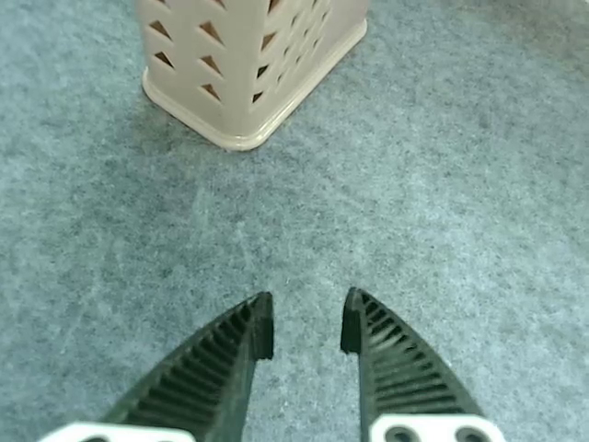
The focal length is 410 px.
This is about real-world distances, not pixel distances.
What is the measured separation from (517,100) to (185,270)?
232 mm

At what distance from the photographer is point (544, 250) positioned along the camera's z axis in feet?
0.72

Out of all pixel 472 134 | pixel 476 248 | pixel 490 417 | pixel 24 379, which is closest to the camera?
pixel 24 379

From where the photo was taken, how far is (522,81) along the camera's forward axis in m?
0.28

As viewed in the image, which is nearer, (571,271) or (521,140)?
(571,271)

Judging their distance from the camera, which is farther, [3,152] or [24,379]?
[3,152]

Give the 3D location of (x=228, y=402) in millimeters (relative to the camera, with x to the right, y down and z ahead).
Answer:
(-16, 38, 86)

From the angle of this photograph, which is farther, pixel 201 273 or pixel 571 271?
pixel 571 271

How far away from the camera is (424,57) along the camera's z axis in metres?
0.27

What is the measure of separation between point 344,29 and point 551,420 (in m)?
0.22

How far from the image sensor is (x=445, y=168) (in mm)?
231

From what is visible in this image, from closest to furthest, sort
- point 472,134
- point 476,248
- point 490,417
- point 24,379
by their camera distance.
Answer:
point 24,379 < point 490,417 < point 476,248 < point 472,134

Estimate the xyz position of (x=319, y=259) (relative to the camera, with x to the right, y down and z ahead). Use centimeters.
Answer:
(0.7, 1.7, 19.0)

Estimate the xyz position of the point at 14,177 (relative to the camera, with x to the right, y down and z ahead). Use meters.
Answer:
(-0.124, -0.019, 0.178)

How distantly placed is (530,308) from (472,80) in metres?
0.15

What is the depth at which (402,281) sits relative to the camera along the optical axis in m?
0.19

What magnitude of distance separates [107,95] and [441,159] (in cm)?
17.8

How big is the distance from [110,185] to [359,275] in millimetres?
119

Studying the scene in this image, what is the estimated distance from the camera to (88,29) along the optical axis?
0.22 m

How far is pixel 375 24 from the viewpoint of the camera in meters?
0.27

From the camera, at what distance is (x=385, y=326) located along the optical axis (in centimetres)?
10.3

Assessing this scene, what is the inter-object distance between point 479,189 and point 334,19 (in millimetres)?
118

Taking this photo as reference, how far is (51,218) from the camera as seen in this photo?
174 mm
